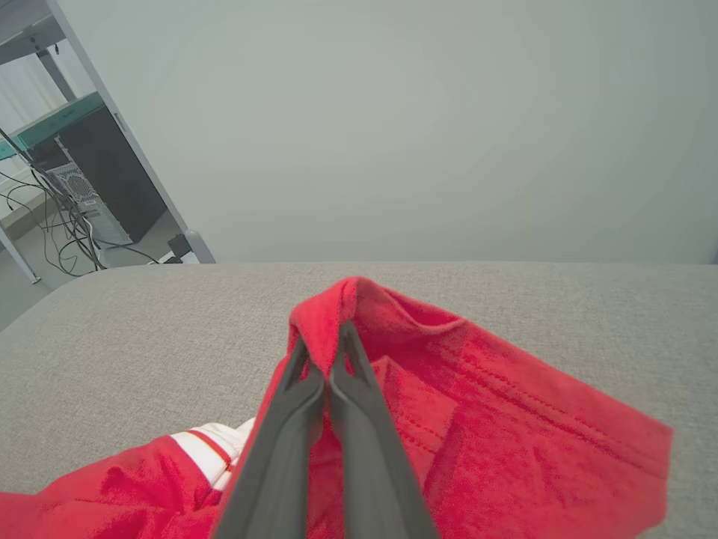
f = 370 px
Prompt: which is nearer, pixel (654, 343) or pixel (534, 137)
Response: The closer one is pixel (654, 343).

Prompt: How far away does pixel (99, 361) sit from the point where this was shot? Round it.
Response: 0.31 m, roughly.

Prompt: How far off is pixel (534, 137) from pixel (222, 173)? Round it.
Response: Roughly 0.51 m in a straight line.

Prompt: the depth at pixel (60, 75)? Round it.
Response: Estimated at 1.40 m.

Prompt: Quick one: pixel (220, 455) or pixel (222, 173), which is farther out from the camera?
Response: Pixel (222, 173), by depth.

